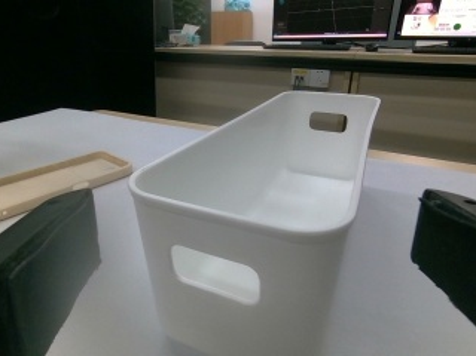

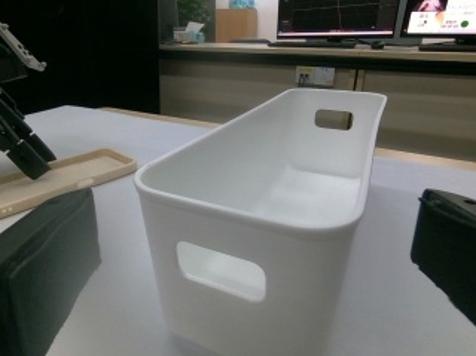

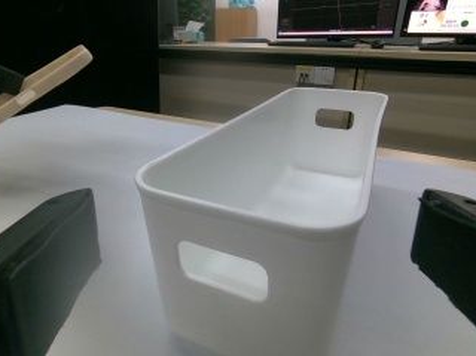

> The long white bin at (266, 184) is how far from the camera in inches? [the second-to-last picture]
13.0 in.
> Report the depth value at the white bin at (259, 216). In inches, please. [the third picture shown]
4.5 in.
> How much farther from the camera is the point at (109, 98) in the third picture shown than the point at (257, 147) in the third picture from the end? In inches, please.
51.7 in.
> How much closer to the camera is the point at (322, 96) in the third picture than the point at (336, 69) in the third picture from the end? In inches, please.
30.1 in.
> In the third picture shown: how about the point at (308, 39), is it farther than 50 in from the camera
Yes.
